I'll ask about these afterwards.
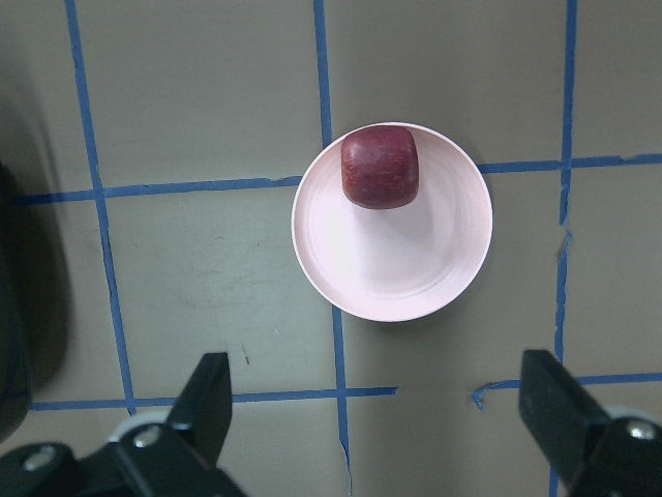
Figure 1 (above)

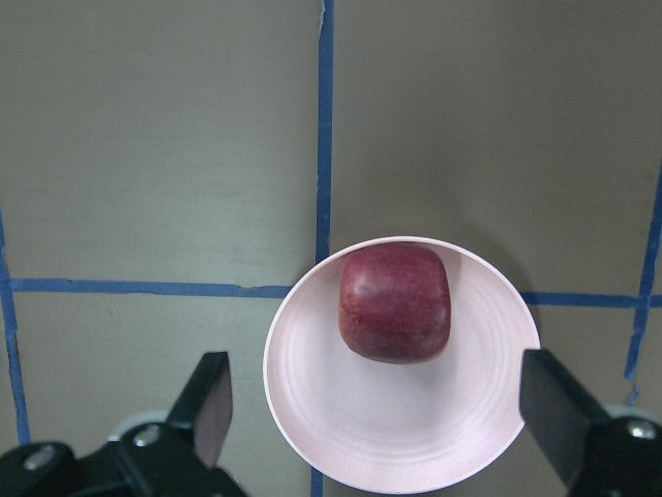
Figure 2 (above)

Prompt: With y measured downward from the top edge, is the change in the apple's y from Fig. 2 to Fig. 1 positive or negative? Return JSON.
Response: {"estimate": "negative"}

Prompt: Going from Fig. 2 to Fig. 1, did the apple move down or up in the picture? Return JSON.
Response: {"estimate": "up"}

